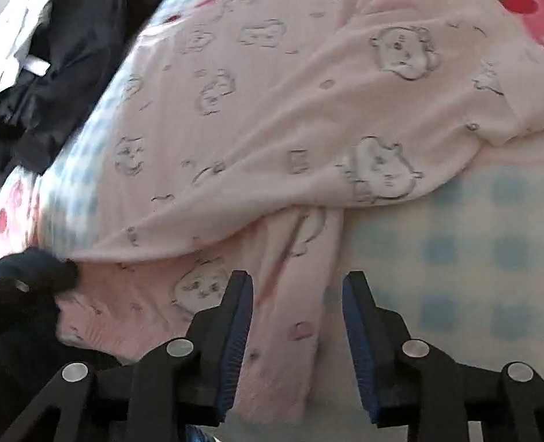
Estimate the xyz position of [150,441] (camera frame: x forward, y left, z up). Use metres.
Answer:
(0.050, 0.021, -0.038)

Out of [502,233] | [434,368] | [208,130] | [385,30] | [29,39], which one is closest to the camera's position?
[434,368]

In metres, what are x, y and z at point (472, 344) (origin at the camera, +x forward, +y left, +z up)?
(0.124, -0.081, -0.053)

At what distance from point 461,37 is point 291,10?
0.459 ft

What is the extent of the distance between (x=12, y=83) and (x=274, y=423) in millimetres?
473

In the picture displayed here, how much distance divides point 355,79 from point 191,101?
13.0 centimetres

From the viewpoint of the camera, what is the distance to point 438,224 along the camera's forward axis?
0.489 feet

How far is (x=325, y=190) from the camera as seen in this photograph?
16.5 cm

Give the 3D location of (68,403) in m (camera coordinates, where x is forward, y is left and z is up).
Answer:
(0.057, 0.042, -0.038)

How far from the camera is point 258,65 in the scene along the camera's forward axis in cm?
23.4

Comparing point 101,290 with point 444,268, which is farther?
point 101,290

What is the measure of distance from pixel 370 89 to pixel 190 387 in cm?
15.9

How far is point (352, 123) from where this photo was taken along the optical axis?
0.561ft

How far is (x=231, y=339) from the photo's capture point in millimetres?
85

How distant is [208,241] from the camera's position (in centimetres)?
18.4

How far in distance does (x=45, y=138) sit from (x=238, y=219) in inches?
12.08

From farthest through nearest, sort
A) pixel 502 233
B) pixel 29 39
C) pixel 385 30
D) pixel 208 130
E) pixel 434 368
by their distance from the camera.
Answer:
pixel 29 39 > pixel 208 130 > pixel 385 30 > pixel 502 233 > pixel 434 368

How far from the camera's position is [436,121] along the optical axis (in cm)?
15.6

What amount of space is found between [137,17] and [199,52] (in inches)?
8.19

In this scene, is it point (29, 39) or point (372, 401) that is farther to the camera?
point (29, 39)

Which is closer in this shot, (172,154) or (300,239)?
(300,239)

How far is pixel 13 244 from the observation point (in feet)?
1.083

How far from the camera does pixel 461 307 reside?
0.131 m
